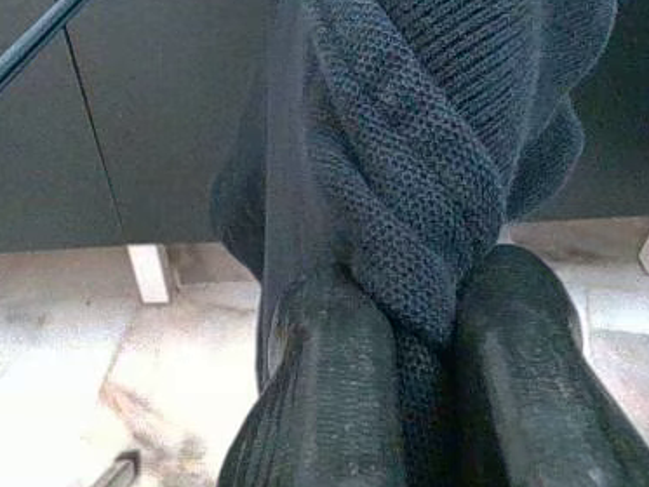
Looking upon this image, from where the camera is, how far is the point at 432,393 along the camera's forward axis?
7.5 cm

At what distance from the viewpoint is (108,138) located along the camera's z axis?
24.78 inches

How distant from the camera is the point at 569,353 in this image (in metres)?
0.07

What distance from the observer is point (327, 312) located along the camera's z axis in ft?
0.24

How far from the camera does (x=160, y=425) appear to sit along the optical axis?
0.83 m

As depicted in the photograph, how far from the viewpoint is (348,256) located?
0.264 ft

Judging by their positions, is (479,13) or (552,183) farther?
(552,183)

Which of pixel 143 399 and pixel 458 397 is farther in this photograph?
pixel 143 399

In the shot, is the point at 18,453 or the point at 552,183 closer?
the point at 552,183

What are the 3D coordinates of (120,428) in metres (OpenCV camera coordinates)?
(-0.234, 0.215, 0.826)

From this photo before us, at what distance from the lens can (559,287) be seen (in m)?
0.08

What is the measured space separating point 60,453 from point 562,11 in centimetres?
83.6

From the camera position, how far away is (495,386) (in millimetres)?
64

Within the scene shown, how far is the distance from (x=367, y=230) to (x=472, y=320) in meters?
0.01

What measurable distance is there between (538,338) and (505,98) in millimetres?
28

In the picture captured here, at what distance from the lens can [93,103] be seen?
0.59 metres

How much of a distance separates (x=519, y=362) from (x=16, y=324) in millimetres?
938

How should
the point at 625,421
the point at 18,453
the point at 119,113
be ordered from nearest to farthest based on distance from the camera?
the point at 625,421
the point at 119,113
the point at 18,453

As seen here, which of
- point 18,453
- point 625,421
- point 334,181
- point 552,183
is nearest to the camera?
point 625,421

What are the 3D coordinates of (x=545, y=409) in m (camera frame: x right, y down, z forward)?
(0.019, 0.014, 0.060)

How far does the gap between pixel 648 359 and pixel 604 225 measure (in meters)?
0.23

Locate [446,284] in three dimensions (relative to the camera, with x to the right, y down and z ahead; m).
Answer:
(0.013, 0.004, 0.076)
